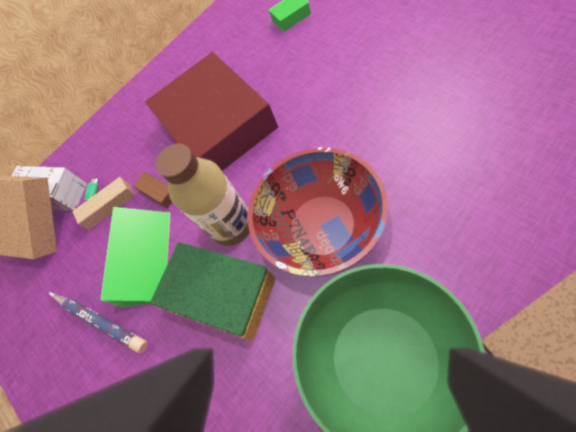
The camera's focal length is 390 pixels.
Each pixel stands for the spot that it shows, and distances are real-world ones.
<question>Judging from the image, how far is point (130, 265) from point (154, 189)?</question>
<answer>9.1 centimetres</answer>
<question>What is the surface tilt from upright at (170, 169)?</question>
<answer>90 degrees</answer>
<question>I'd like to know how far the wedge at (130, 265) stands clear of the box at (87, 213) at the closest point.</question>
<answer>2.6 centimetres</answer>
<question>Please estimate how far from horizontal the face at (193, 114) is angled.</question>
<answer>0 degrees</answer>
